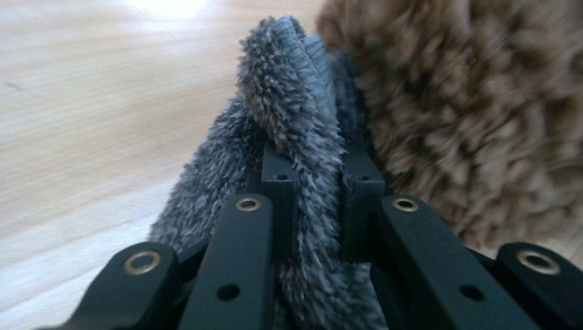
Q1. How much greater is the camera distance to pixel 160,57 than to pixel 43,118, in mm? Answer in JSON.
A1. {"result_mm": 29}

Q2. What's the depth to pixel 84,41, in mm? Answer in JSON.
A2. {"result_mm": 153}

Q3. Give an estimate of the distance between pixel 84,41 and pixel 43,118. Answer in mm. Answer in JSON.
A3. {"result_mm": 49}

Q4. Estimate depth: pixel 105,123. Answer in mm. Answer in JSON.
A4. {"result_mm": 136}

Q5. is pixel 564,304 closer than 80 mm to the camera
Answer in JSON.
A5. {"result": true}

